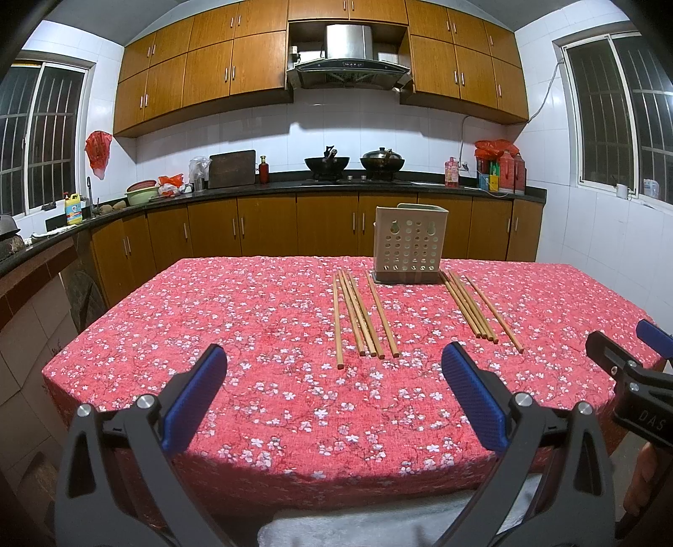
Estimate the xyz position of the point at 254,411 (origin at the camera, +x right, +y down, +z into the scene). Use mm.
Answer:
(-76, 127, 208)

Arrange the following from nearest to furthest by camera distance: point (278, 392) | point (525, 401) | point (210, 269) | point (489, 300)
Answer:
1. point (525, 401)
2. point (278, 392)
3. point (489, 300)
4. point (210, 269)

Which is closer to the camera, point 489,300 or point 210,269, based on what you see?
point 489,300

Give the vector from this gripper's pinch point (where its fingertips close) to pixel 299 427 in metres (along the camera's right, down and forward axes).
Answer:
(-0.031, 0.098, 0.065)

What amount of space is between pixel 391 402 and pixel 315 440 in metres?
0.083

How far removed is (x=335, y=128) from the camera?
185.1cm

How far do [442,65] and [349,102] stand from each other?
831mm

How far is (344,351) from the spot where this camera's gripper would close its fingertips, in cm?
17.6

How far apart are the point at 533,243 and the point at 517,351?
1983 mm

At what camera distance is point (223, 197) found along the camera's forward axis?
1475 mm

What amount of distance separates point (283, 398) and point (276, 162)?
6.688ft

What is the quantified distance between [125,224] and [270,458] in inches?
70.00

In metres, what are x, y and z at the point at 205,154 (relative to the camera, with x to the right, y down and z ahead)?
(-1.135, -1.041, 1.864)

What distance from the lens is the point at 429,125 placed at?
6.051 feet

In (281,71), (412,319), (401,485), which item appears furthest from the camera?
(281,71)

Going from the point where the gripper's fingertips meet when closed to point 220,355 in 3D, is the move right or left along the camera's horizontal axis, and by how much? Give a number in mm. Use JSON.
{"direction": "left", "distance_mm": 52}

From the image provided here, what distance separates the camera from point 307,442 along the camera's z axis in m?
0.181

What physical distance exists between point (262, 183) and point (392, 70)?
132.0cm

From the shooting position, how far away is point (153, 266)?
1580mm

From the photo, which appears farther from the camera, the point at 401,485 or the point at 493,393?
the point at 401,485

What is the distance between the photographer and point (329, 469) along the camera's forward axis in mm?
157

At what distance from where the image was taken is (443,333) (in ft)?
1.059

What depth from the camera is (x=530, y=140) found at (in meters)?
1.532

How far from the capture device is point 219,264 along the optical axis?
0.585 meters

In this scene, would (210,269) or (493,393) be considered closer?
(493,393)

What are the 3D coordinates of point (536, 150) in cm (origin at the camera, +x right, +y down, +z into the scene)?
(168.1, -104.1, 149.0)

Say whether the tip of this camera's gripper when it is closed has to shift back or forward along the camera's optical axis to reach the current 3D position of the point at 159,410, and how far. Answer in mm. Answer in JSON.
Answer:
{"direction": "back", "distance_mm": 69}
